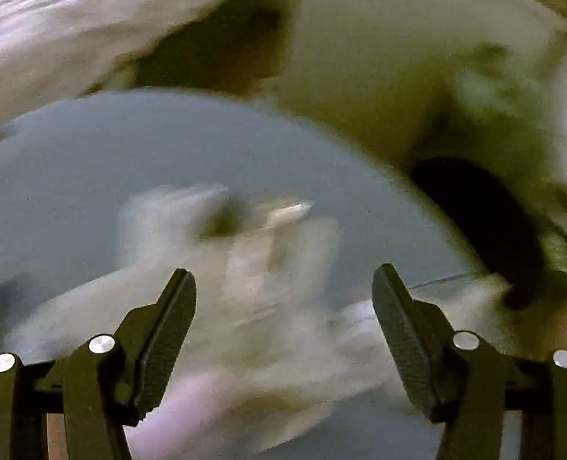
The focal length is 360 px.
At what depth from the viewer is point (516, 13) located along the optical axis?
50.2 cm

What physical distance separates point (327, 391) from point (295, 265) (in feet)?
0.308

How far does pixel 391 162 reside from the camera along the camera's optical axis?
87.6 centimetres

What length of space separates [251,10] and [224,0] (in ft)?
1.670

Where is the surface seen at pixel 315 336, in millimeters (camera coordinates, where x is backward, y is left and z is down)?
(-233, -21, 72)

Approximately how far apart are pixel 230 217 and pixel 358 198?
117 mm

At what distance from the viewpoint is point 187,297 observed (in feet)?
0.368

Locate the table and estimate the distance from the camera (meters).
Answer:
(72, 169), 0.254 meters

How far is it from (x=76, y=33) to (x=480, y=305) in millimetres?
692

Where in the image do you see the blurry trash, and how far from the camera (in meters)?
(246,291), 0.240 meters

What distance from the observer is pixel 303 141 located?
0.339 meters

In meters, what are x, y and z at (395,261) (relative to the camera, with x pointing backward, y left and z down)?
(-0.283, -0.091, 0.027)

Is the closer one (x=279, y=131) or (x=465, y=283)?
(x=465, y=283)

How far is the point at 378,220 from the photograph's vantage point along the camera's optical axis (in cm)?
30.4

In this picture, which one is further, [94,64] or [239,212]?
[94,64]

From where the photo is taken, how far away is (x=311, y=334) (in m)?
0.232

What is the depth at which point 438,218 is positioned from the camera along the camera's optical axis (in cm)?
32.3

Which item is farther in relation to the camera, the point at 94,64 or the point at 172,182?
the point at 94,64

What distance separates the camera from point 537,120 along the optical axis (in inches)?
18.72
